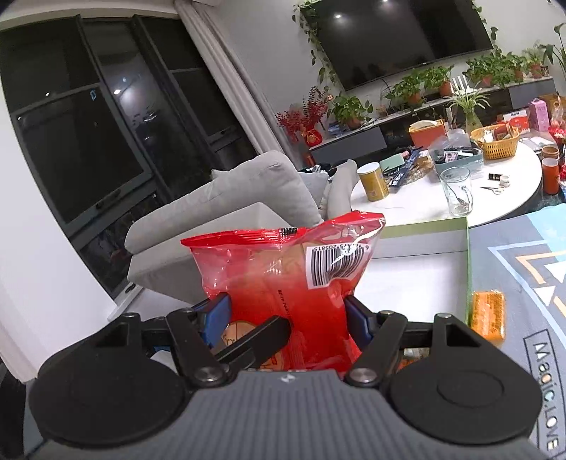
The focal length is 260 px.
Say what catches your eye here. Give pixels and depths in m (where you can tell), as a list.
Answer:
- grey patterned mat (531, 255)
- round white table (425, 209): 0.666 m
- grey sofa (248, 198): 0.550 m
- open green box (469, 248)
- orange snack packet (488, 315): 0.217 m

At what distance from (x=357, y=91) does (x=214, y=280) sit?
2358mm

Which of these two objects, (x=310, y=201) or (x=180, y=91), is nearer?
(x=310, y=201)

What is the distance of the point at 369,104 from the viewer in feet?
6.483

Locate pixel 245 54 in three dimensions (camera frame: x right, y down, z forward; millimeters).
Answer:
(-380, -1694, 2027)

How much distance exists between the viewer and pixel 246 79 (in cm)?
202.9

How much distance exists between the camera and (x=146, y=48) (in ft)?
4.417

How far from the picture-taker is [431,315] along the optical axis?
30.1 centimetres

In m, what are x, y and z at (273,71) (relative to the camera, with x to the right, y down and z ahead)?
(-0.116, -1.502, 2.080)

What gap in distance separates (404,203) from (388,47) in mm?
1811

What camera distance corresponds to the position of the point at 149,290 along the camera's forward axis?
1.045m

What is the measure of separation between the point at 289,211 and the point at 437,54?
85.73 inches

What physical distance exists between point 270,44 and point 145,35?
1.124 meters

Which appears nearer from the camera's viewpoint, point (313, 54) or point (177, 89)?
point (177, 89)

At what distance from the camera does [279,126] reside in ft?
7.470

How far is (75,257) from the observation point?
770 millimetres

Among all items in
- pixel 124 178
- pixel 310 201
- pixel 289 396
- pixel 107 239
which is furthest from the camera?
pixel 124 178

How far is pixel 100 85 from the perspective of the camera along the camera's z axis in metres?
1.012
